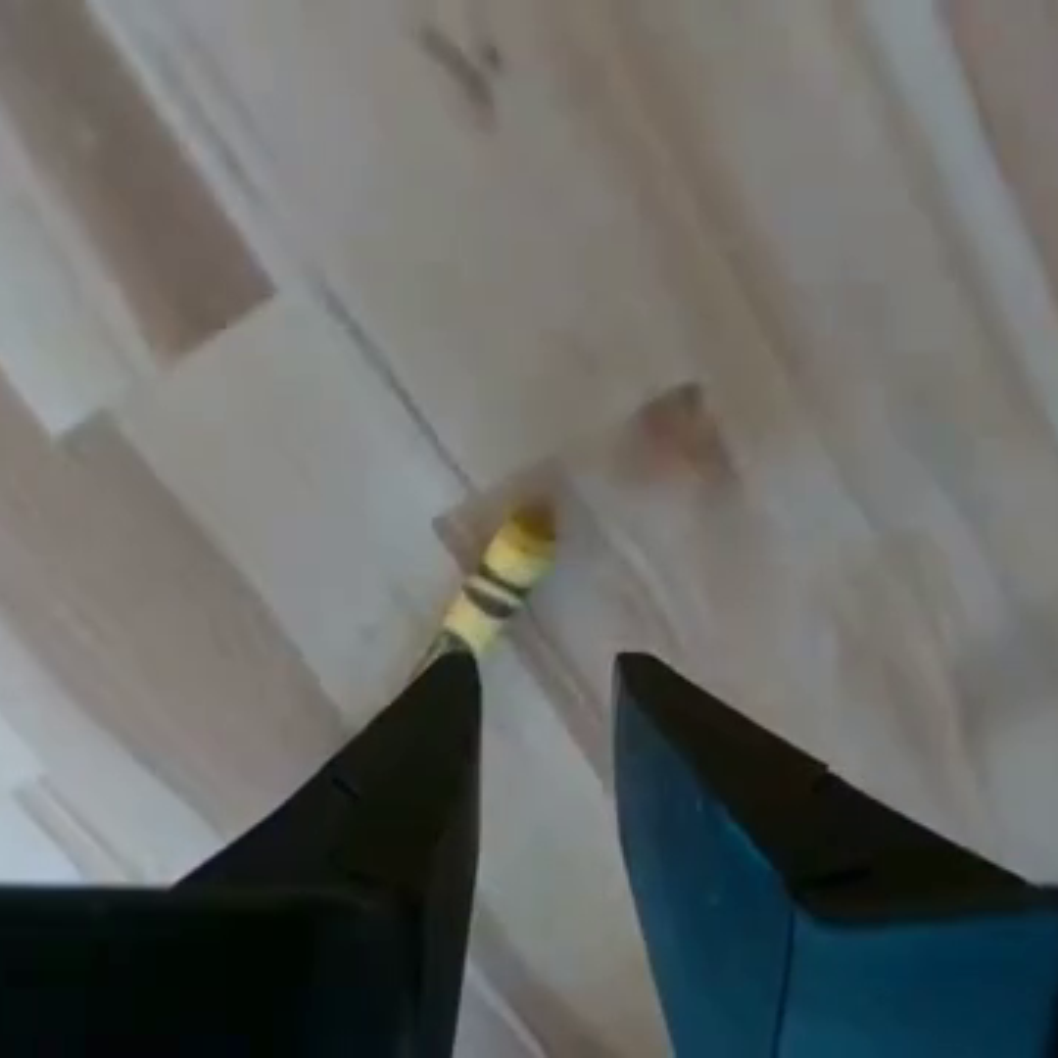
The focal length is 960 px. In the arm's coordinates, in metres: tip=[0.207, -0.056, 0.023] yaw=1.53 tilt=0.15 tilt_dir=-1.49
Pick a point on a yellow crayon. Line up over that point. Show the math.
Yellow crayon: at (498, 577)
Going straight down, the gripper lands at: (573, 574)
Gap right in the image ≈ -0.011 m
Gap up in the image ≈ 0.001 m
Image right, in the arm's axes = (cos(yaw), sin(yaw)) = (cos(1.53), sin(1.53)) = (0.041, 0.999)
Image up, in the arm's axes = (-sin(yaw), cos(yaw)) = (-0.999, 0.041)
Move = gap right × image right + gap up × image up = -0.011 × (0.041, 0.999) + 0.001 × (-0.999, 0.041) = (-0.001, -0.011) m
New position = tip + move = (0.207, -0.056) + (-0.001, -0.011) = (0.206, -0.067) m
Length of the move = √((-0.001)² + (-0.011)²) = 0.011 m
Lined up before moving (within 0.02 m)? 0.011 < 0.02, so yes
